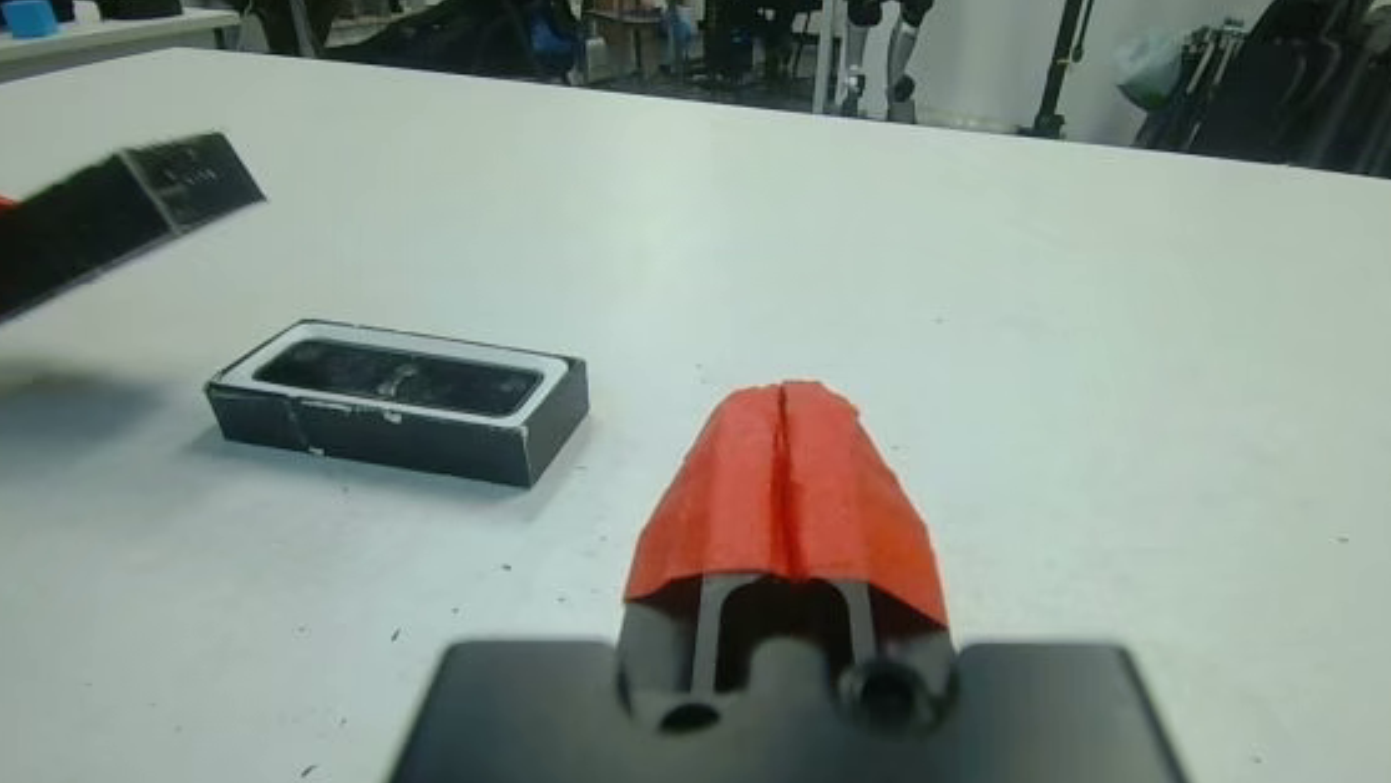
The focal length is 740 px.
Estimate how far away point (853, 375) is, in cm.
29.6
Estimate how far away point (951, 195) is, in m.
0.488
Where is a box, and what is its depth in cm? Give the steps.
Pixel: (382, 397)
Endpoints: (219, 374), (575, 426)
Size in pixels = √((575 − 219)² + (426 − 374)²) = 360 px
Actual size ≈ 10.8 cm
Depth = focal length × actual size / size in pixels = 740 × 10.8 / 360 = 22.2 cm
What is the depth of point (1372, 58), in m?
2.147
